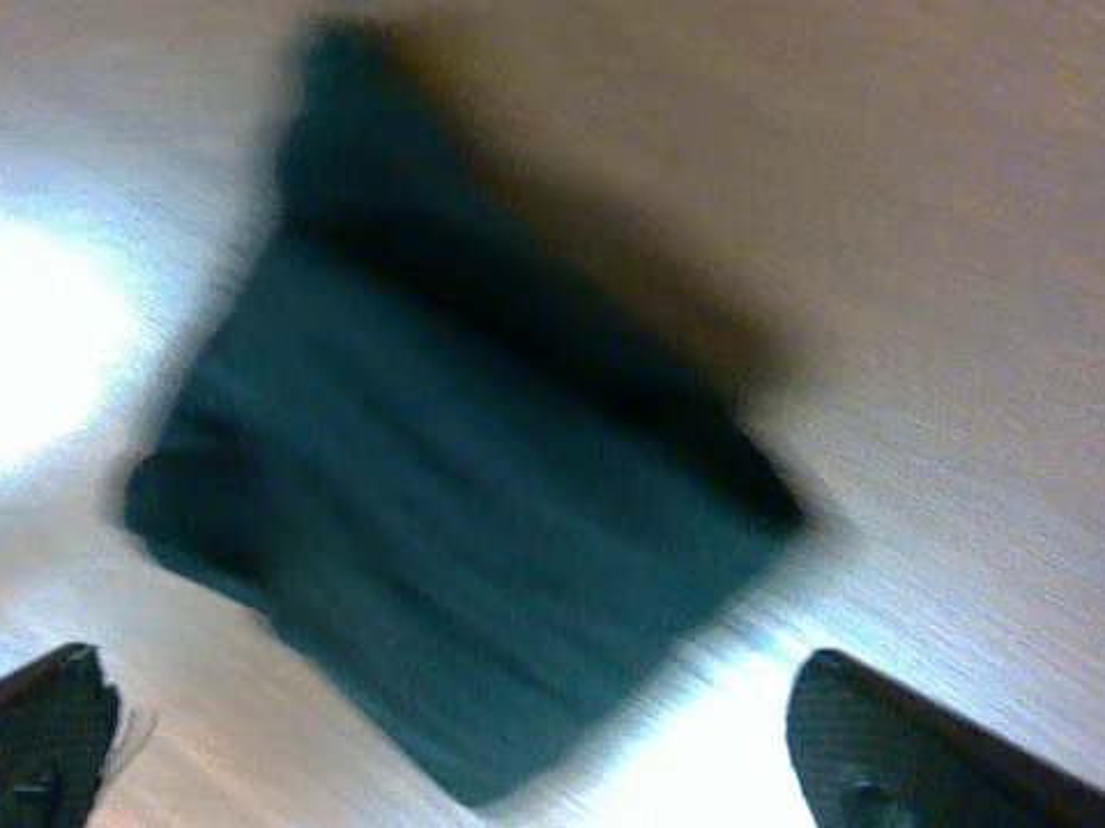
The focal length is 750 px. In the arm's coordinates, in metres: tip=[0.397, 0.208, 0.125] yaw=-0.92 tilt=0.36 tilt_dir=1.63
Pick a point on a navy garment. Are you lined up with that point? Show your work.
Navy garment: at (452, 474)
Going straight down, the gripper lands at: (560, 480)
Error right in the picture ≈ -0.027 m
Error up in the picture ≈ -0.003 m
Picture right, in the arm's axes = (cos(yaw), sin(yaw)) = (cos(-0.92), sin(-0.92)) = (0.606, -0.796)
Picture up, in the arm's axes = (-sin(yaw), cos(yaw)) = (0.796, 0.606)
Move = error right · picture right + error up · picture up = -0.027 · (0.606, -0.796) + (-0.003) · (0.796, 0.606) = (-0.019, 0.020) m
Target = tip + move = (0.397, 0.208) + (-0.019, 0.020) = (0.378, 0.228) m
Length of the move = √((-0.019)² + 0.020²) = 0.028 m
Lined up (within 0.02 m)? 0.028 ≥ 0.02, so no
